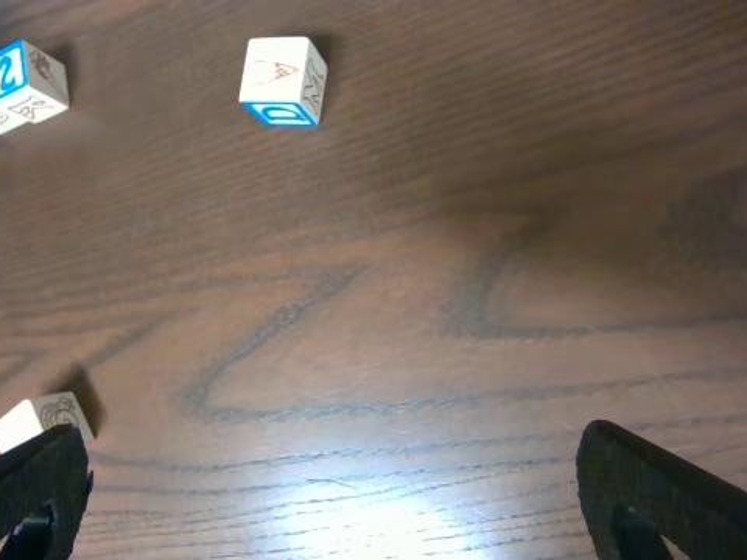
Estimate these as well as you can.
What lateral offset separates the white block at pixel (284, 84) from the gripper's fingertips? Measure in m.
left by 0.02
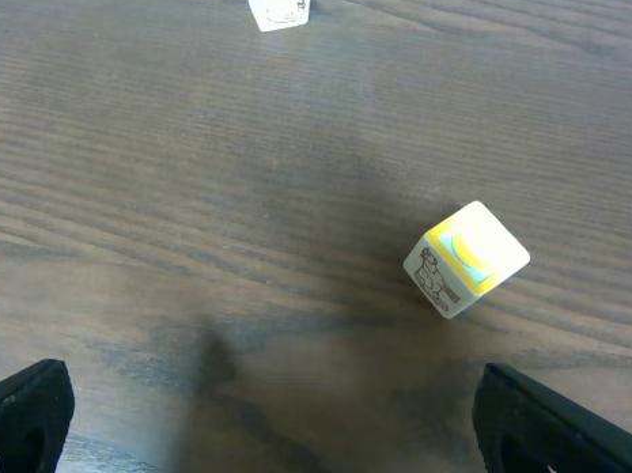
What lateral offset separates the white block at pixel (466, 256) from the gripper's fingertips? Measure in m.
right by 0.07
